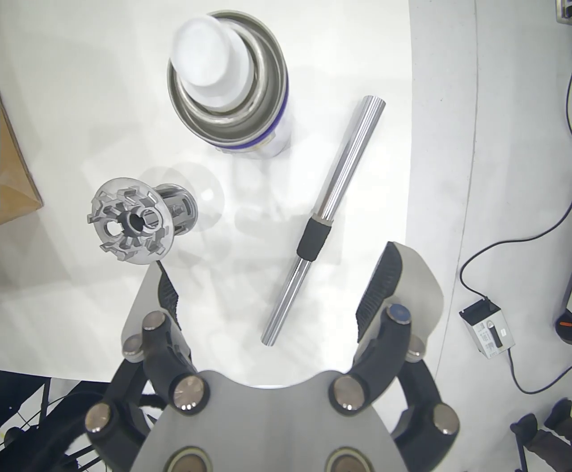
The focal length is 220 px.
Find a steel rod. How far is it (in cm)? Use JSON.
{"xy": [344, 165], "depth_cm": 16.3}
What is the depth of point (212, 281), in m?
0.221
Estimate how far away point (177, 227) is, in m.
0.176
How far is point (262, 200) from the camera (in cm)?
18.7
